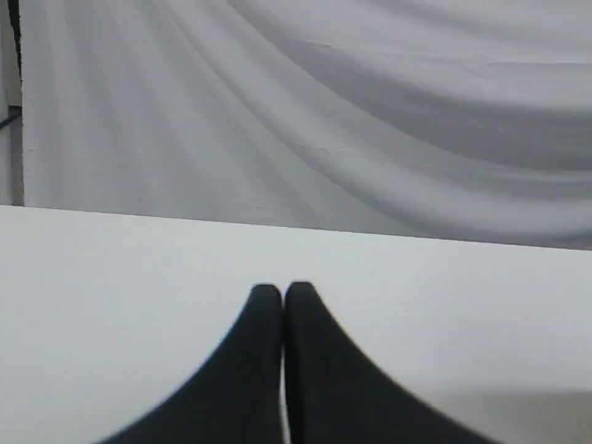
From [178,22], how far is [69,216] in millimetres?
623

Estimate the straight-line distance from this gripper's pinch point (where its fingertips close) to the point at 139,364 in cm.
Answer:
36.3

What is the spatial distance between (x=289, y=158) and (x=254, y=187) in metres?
0.109

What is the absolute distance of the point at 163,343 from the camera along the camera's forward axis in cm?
47.8

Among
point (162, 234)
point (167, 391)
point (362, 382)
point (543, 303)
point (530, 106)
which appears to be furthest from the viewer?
point (530, 106)

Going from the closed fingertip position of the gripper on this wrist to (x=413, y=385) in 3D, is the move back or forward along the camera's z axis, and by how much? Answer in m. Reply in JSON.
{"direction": "forward", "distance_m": 0.322}

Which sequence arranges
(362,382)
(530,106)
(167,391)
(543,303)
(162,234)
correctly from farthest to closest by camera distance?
1. (530,106)
2. (162,234)
3. (543,303)
4. (167,391)
5. (362,382)

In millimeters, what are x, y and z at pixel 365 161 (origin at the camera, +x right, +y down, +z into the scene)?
(156, -136, 1251)

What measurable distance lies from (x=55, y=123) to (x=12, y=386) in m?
0.960

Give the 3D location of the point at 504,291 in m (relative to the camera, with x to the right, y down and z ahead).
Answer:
(0.212, 0.070, 0.584)

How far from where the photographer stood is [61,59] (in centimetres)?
119.9

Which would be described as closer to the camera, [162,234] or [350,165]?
[162,234]

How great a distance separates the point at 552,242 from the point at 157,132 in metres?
0.917

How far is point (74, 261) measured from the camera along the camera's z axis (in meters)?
0.605

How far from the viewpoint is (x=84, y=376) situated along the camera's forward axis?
43.6cm

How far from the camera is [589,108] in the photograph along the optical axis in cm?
110.5

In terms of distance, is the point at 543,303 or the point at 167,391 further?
the point at 543,303

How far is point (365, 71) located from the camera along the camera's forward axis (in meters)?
1.164

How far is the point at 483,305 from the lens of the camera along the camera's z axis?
55.7cm

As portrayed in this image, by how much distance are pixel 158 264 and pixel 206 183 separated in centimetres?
70.9

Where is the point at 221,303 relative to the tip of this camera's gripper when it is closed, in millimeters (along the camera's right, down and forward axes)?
(-69, 56, 418)

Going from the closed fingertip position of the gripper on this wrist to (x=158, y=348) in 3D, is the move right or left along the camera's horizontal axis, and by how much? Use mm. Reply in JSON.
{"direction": "left", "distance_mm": 113}

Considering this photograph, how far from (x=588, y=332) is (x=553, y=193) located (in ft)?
2.498

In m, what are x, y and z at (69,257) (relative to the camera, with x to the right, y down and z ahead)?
(-0.251, 0.039, 0.613)

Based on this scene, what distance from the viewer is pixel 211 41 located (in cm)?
118.3

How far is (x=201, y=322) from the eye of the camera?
50.9 centimetres

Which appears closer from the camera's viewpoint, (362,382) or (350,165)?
(362,382)
